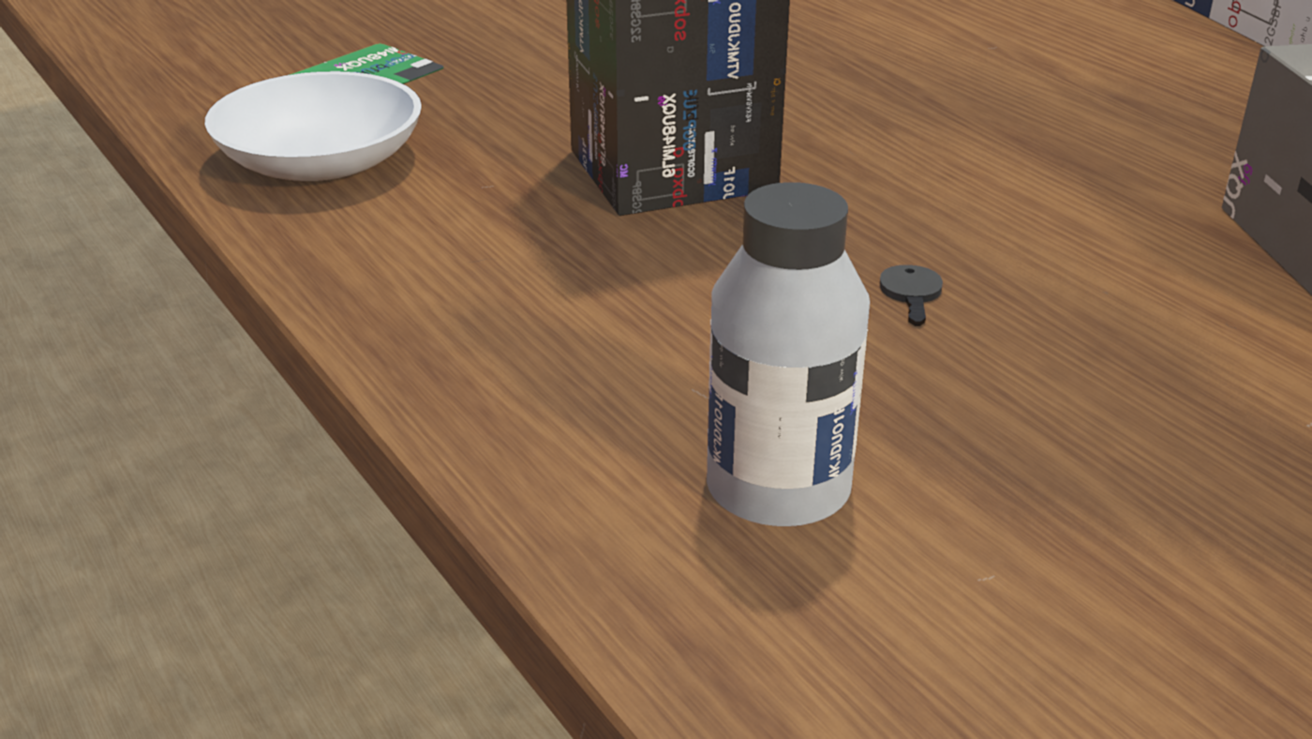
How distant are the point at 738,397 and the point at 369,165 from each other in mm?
282

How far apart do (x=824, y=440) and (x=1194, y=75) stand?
442mm

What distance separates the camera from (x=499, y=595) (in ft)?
1.406

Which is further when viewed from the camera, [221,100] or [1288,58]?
[221,100]

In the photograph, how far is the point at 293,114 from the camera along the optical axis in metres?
0.693

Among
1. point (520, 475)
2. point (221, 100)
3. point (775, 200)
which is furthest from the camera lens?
point (221, 100)

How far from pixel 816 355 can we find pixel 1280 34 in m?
0.506

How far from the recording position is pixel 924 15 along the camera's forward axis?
0.839 metres

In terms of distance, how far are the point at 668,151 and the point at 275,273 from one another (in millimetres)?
173

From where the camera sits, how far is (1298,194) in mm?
572

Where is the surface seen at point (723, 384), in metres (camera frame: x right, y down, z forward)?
(0.021, 0.004, 0.432)

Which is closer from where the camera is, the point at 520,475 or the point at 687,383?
the point at 520,475

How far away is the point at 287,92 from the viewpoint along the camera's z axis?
693mm

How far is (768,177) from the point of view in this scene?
64.0cm

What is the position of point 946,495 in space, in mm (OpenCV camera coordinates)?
(94, 41, 462)

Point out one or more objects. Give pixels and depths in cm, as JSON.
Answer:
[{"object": "key", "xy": [912, 288], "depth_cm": 56.6}]

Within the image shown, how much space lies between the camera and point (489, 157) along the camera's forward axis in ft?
2.215

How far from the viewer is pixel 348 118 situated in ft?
2.280
